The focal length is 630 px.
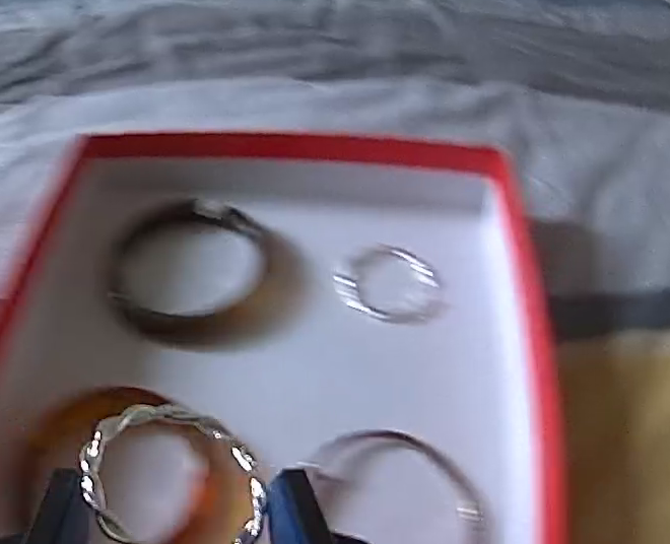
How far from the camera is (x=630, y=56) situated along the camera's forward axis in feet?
1.560

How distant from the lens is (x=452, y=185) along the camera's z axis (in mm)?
297

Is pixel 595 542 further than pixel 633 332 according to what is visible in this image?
No

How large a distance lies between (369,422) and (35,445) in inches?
5.02

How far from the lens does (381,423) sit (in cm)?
23.2

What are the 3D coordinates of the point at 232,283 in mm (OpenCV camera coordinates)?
(-45, 5, 271)

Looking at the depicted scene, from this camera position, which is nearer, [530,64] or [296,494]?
[296,494]

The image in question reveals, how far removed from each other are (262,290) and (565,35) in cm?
39.2

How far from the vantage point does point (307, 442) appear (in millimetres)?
224

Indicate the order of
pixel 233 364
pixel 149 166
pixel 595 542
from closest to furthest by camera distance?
pixel 595 542 → pixel 233 364 → pixel 149 166

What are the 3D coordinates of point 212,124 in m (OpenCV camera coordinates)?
(-0.069, -0.087, 0.354)

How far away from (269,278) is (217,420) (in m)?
0.072

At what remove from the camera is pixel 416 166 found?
293mm

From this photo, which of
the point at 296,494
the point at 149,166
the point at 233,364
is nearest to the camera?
the point at 296,494

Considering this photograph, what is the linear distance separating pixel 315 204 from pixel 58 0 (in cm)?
41.0

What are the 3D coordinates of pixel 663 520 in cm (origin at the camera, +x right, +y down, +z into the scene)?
(13.0, 8.7, 20.0)

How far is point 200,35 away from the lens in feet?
1.477

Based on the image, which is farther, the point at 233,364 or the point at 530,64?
the point at 530,64

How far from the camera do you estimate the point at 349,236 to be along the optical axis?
0.293 m

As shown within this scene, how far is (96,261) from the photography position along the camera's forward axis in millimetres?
275

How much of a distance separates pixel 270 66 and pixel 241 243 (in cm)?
17.4

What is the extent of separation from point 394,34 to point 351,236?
23.7cm

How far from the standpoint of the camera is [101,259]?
276mm
